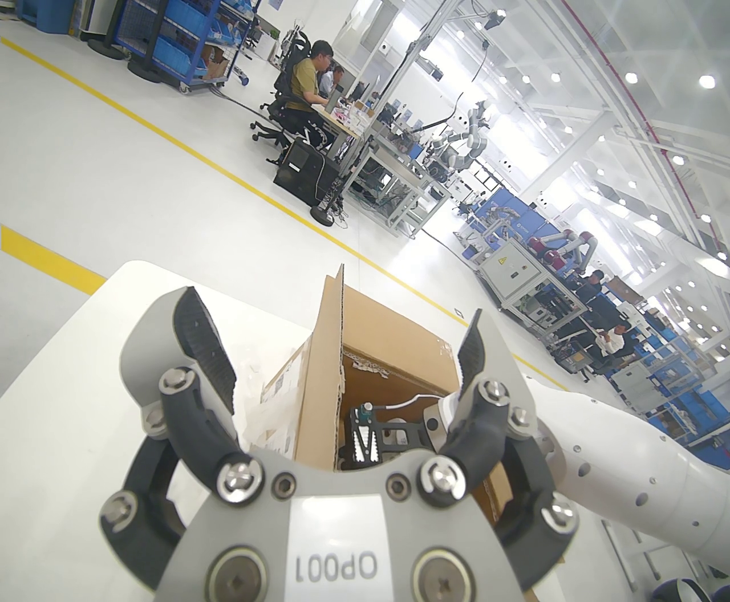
For this photo, is point (157,102) or point (105,261) closer to the camera?
point (105,261)

Estimate the camera's range to point (231,228). [m] Roughly is fine.
1.7m

Tell me the distance between the camera and point (633,391). [m] Roughly is fine.
5.1m

Could you estimate how far point (605,138) is from the camera in m? Roughly is fine.
5.4m

Point (246,169) — depth in m? Roughly is fine.
2.4m

